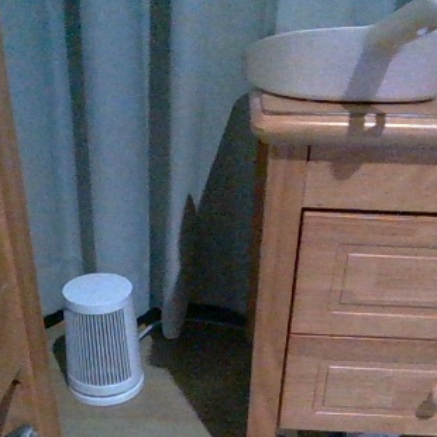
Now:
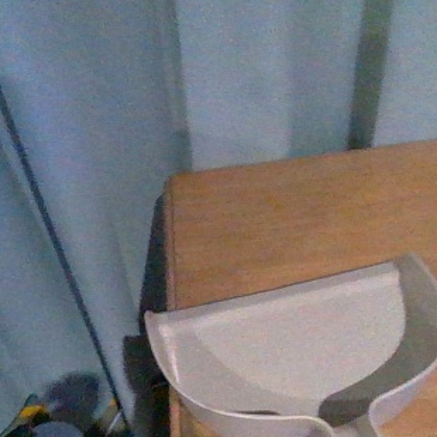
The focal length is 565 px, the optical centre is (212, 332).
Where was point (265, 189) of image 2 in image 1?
hidden
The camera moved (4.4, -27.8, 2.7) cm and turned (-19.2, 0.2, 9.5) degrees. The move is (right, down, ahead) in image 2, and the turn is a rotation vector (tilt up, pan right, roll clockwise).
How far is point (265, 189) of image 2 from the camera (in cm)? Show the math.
In image 1: hidden, so can't triangulate
Depth ≈ 60.7 cm
